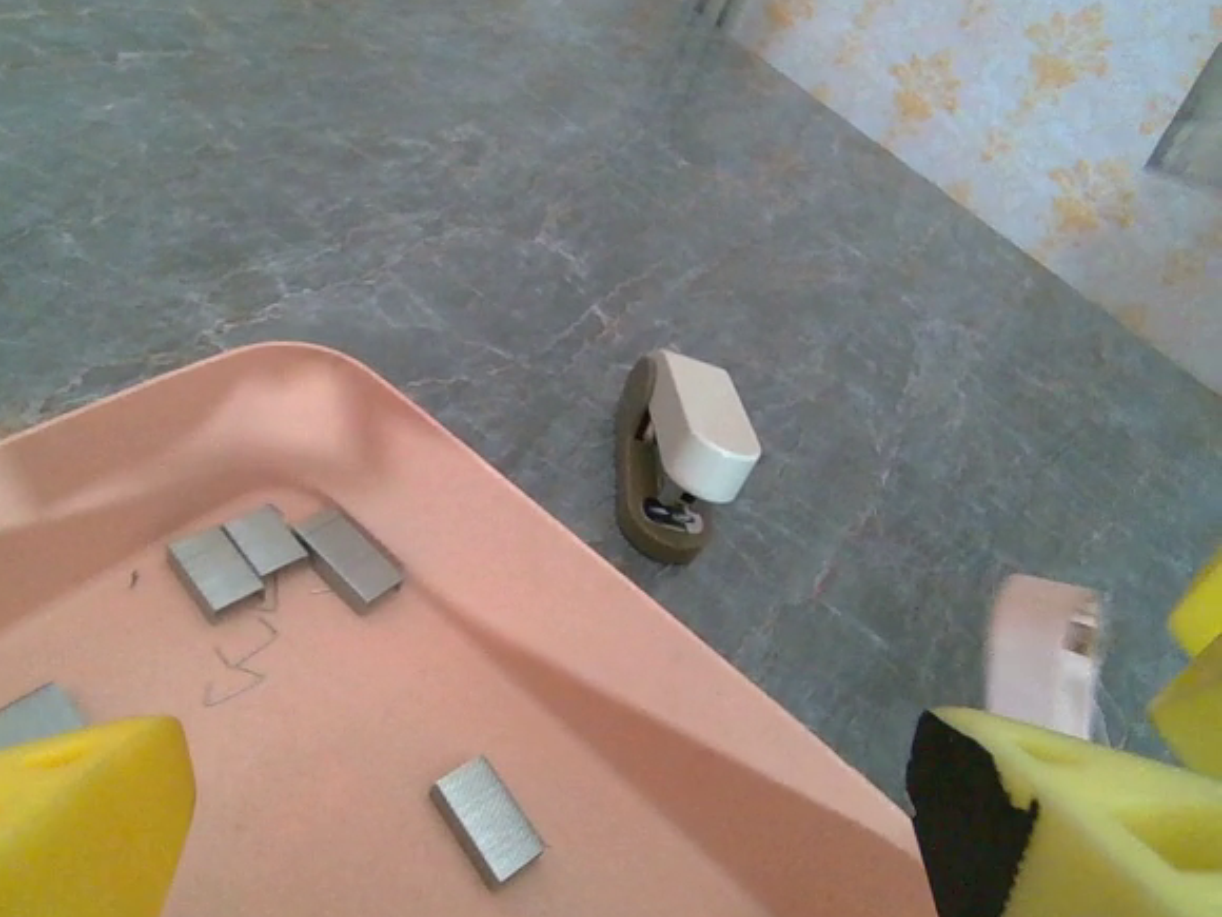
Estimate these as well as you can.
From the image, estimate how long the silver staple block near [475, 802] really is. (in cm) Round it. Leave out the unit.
2
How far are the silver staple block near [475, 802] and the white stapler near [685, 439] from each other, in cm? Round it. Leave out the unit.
10
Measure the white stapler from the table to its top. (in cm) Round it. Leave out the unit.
4
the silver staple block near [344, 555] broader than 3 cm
No.
